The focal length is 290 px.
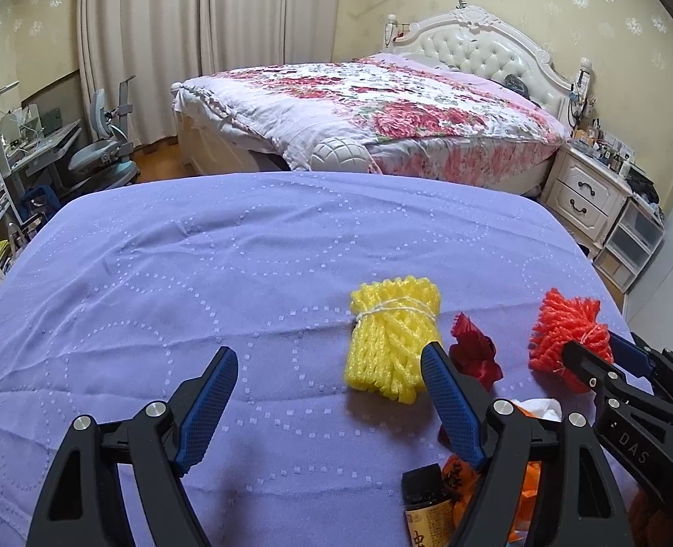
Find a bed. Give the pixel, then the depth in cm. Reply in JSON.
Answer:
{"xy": [371, 107], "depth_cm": 54.6}

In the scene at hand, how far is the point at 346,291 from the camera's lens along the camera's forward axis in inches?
8.12

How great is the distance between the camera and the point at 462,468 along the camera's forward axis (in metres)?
0.096

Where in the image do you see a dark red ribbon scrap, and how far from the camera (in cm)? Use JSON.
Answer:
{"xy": [472, 355], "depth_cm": 14.6}

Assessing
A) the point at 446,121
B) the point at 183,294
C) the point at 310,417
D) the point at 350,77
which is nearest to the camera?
the point at 310,417

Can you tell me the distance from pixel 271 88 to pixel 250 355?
856mm

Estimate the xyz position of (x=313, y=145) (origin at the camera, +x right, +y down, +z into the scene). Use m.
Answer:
(-0.035, -0.204, 0.422)

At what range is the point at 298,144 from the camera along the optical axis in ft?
1.444

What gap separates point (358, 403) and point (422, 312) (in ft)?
0.202

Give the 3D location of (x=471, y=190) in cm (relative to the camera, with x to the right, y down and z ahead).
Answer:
(17.9, -11.0, 33.8)

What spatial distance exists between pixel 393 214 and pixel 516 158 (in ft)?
3.082

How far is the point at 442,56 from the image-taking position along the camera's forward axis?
68.12 inches

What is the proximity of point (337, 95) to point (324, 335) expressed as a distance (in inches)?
26.92

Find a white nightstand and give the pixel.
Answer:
(591, 196)

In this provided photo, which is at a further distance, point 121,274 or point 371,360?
point 121,274

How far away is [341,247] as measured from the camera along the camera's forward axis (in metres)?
0.239

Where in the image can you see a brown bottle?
[425, 518]

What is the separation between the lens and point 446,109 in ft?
2.240

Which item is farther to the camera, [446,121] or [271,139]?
[446,121]

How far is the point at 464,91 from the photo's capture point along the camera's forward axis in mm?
1240

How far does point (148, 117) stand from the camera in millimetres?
1811
